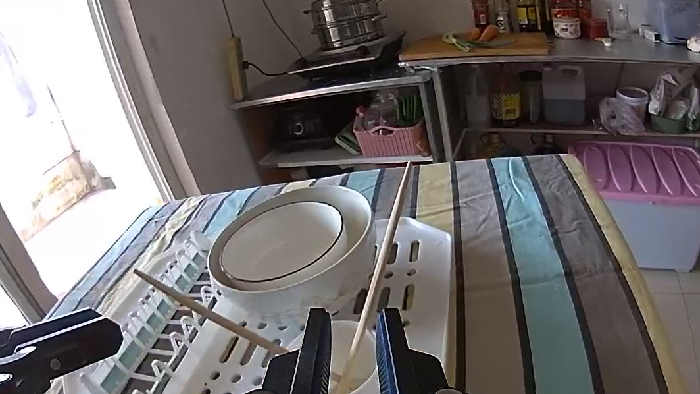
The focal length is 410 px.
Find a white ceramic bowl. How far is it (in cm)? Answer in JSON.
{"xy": [285, 302], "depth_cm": 29.3}
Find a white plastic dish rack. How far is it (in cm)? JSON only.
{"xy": [179, 365], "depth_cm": 33.8}
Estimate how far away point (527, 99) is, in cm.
128.9
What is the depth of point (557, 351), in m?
0.26
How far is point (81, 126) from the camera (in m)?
2.67
